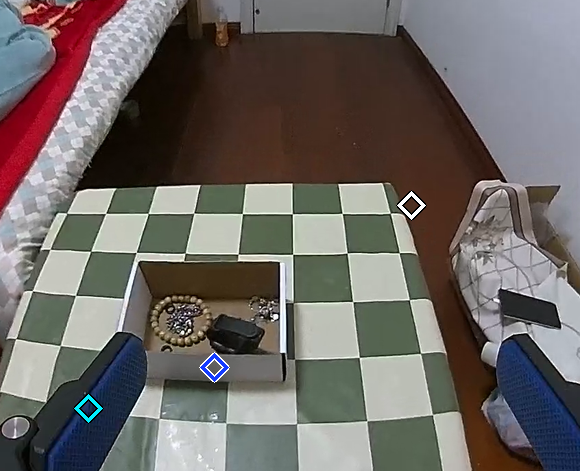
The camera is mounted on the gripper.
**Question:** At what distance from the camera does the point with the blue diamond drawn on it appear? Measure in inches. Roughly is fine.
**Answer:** About 17 inches from the camera.

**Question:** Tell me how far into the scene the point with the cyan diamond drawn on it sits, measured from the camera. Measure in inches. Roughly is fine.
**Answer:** About 3 inches from the camera.

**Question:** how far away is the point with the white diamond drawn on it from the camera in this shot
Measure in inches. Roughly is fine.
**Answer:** That's 52 inches.

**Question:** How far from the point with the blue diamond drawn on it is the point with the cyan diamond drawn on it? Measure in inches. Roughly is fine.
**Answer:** ~14 inches

